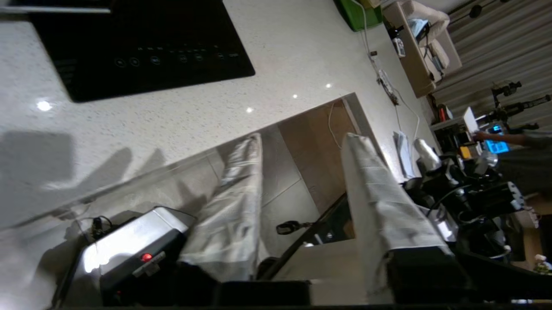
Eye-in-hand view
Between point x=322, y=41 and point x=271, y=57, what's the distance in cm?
A string stretched from point x=322, y=41 to point x=271, y=57 would measure 22.6cm.
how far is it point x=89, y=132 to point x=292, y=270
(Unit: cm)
Going straight from point x=89, y=132 to point x=292, y=270 covers 35.5cm.
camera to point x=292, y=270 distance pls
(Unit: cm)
Point x=292, y=270 sits 46.6cm from the camera.
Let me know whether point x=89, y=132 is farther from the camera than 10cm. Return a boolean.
True
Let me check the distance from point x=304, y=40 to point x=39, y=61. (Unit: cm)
Going straight from point x=304, y=40 to point x=39, y=61 covers 53.2cm.
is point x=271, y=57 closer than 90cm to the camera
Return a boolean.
True
